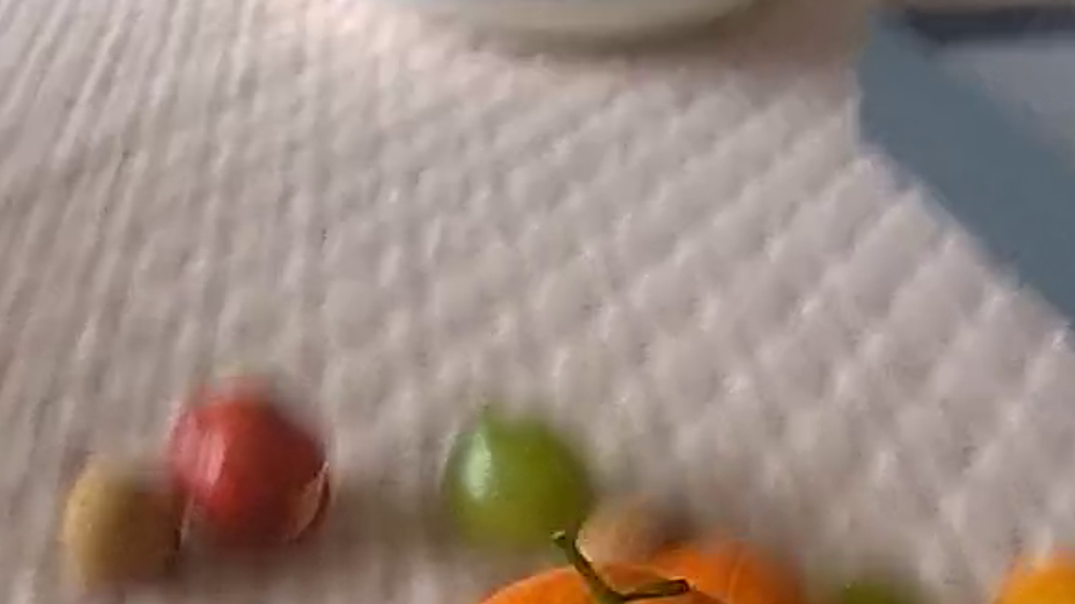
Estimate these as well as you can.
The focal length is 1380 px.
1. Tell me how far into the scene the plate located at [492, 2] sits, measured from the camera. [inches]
about 17.8in
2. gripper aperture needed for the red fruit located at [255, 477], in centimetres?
about 3.0cm
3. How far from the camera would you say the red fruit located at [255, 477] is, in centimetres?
about 24.8cm
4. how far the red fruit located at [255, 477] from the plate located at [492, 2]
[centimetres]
about 24.7cm
